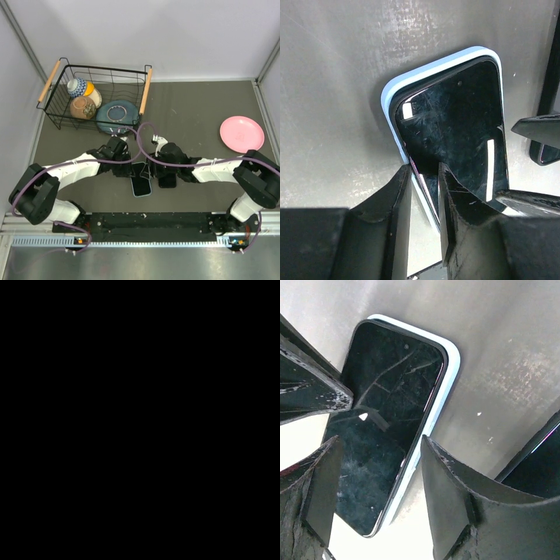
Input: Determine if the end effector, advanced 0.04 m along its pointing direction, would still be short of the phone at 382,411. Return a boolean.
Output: False
